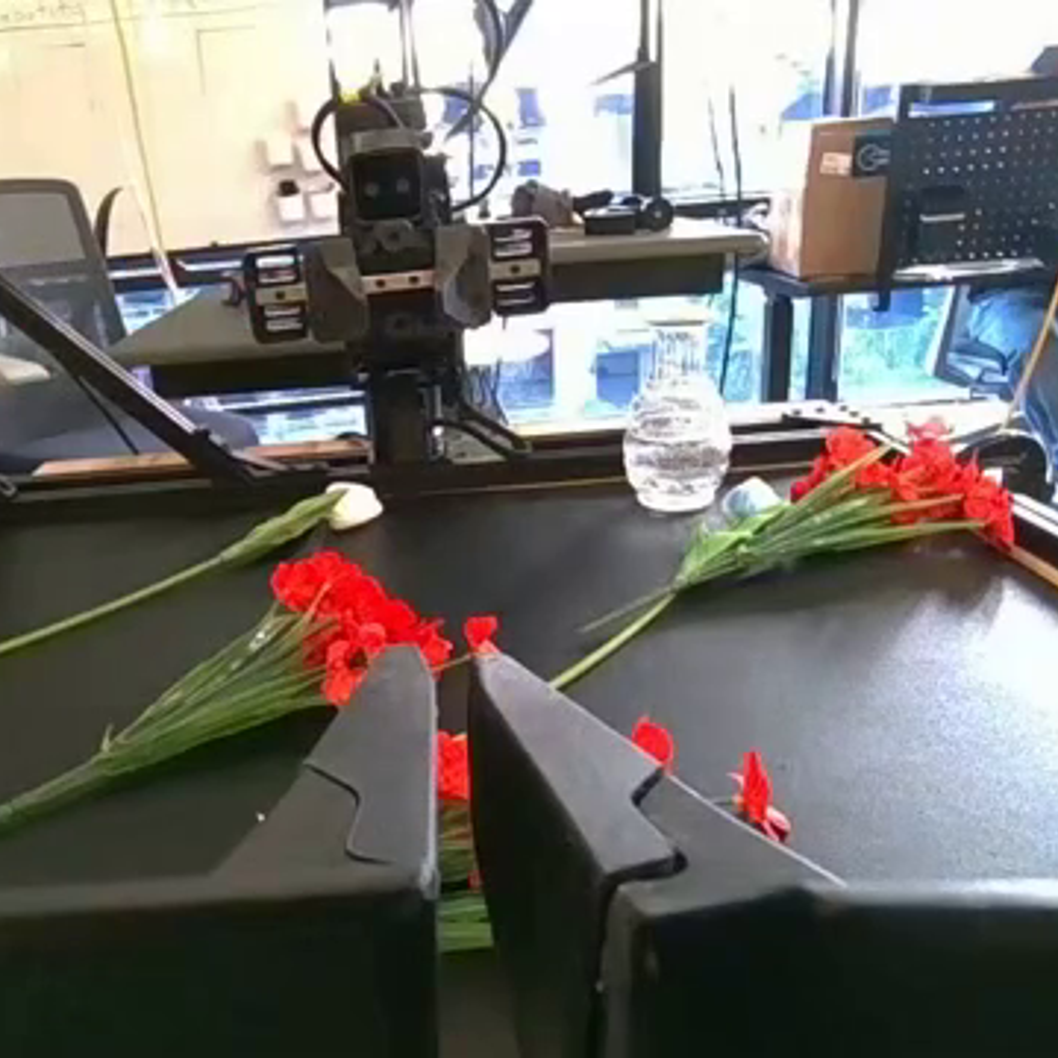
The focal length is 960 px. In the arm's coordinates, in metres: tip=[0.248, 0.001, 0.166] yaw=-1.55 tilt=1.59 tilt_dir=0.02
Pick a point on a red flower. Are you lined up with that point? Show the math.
Red flower: at (756, 783)
Spot straight below the gripper: below the image
Offset right in the image ≈ 0.108 m
Offset up in the image ≈ 0.199 m
Image right, in the arm's axes = (cos(yaw), sin(yaw)) = (cos(-1.55), sin(-1.55)) = (0.021, -1.000)
Image up, in the arm's axes = (-sin(yaw), cos(yaw)) = (1.000, 0.021)
Move = offset right × image right + offset up × image up = 0.108 × (0.021, -1.000) + 0.199 × (1.000, 0.021) = (0.201, -0.104) m
Goal = tip + move = (0.248, 0.001) + (0.201, -0.104) = (0.449, -0.103) m
Length of the move = √(0.201² + (-0.104)²) = 0.226 m
Lined up (within 0.02 m)? 0.226 ≥ 0.02, so no
